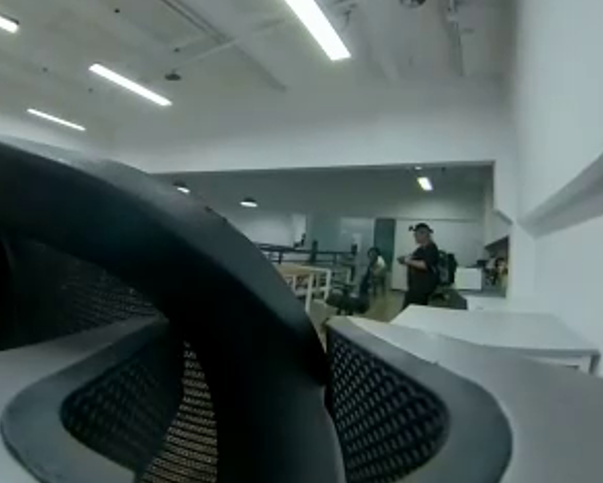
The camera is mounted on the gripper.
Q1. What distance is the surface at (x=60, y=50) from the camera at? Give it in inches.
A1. 141.6 in

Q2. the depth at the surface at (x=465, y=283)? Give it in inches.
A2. 141.8 in

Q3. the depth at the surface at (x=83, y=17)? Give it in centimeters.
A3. 283.2 cm

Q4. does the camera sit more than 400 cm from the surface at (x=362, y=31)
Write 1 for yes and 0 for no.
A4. 0

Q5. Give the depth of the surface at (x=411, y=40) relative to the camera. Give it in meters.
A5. 2.840 m

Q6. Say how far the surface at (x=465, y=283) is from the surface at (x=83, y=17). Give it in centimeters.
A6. 594.1 cm

